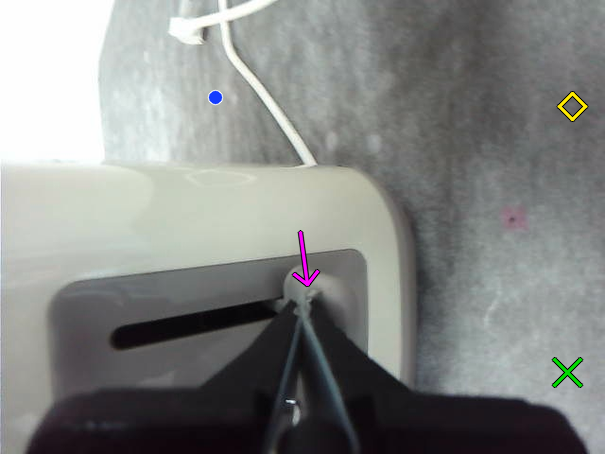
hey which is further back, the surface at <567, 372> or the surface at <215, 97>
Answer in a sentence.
Comparing the surface at <215, 97> and the surface at <567, 372>, the more distant object is the surface at <215, 97>.
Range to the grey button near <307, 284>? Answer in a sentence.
Along the camera's viewing axis, the grey button near <307, 284> is 15.0 cm out.
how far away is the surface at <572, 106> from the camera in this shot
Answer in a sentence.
From the lens, the surface at <572, 106> is about 15.1 cm away.
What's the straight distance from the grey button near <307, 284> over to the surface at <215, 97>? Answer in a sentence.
From the grey button near <307, 284> to the surface at <215, 97> it is 31.9 cm.
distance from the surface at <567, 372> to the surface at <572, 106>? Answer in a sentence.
The surface at <567, 372> and the surface at <572, 106> sit about 9.7 cm from each other.
